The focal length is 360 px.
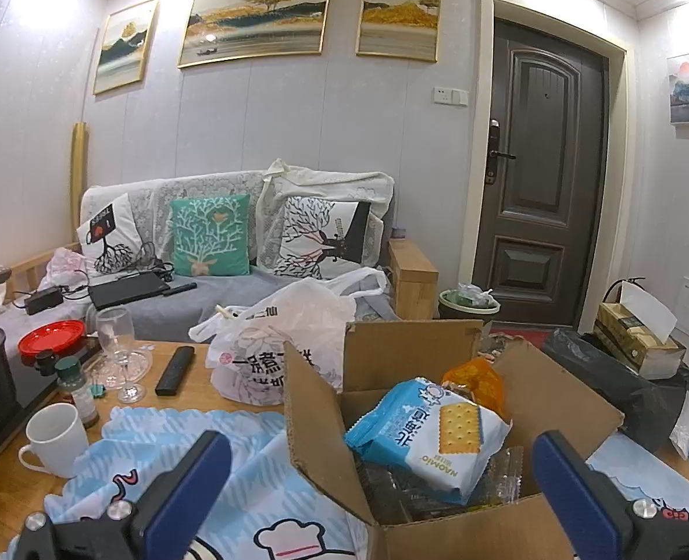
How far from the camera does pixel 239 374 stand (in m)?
0.440

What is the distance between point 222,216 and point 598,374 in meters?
1.532

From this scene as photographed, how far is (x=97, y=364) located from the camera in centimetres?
53.1

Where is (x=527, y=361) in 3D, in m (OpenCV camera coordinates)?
(0.170, 0.073, 0.293)

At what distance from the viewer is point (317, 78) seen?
1613 millimetres

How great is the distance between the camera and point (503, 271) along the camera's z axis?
2036 mm

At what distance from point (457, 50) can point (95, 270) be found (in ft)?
7.177

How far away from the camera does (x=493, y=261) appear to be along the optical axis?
202.1 centimetres

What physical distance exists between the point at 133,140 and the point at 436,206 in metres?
1.763

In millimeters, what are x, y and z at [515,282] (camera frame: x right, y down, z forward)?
(1061, -7, 2048)

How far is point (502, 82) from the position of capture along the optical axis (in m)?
1.736

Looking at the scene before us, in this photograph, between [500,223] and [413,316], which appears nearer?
[413,316]

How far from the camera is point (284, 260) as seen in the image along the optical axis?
1590 mm

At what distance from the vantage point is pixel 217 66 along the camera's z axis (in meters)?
1.603

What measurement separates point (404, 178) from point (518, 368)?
1.545 meters

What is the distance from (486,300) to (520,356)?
1.249 metres

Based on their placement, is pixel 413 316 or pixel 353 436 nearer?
pixel 353 436

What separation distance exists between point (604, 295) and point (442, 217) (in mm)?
1183

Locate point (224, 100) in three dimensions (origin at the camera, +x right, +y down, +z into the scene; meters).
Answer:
(-0.652, -0.966, 1.651)

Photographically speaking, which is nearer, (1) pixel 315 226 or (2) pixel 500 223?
(1) pixel 315 226

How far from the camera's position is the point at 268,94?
1.641m

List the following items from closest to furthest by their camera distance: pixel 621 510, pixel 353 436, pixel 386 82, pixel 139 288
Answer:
pixel 621 510 → pixel 353 436 → pixel 139 288 → pixel 386 82

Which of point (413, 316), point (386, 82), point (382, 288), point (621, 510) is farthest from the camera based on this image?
point (386, 82)
